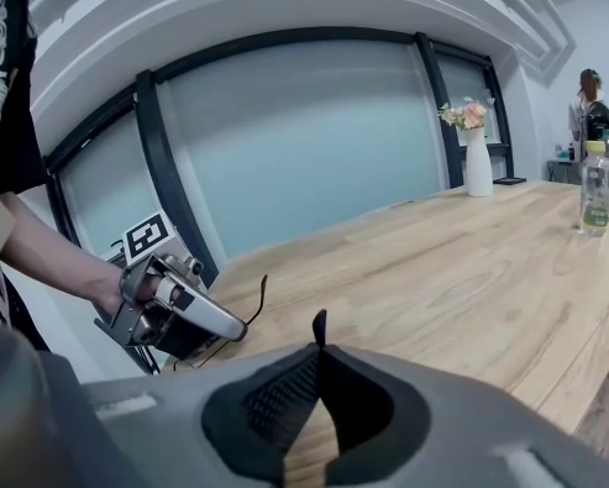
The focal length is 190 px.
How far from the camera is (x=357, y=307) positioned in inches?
9.08

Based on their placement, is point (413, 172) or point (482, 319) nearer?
point (482, 319)

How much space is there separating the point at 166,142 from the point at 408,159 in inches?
54.32

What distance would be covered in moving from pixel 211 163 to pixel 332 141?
25.69 inches

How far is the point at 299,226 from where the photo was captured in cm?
104.2

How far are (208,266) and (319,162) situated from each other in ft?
2.63

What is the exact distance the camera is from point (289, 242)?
644 millimetres

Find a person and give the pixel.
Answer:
(594, 95)

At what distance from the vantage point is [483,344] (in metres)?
0.11

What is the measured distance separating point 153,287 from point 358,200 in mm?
1049

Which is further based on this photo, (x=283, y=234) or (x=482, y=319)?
(x=283, y=234)

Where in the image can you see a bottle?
[594, 188]

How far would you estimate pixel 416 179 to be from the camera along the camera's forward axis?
107.4cm

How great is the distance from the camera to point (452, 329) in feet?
0.47

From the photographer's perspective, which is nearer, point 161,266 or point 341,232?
point 161,266

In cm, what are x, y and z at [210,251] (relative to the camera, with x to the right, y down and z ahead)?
(-52.8, 3.8, 99.8)

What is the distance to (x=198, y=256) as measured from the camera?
0.89 metres

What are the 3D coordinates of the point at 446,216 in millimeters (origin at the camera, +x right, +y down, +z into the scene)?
(380, -78, 421)

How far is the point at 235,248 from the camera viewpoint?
1.02 metres
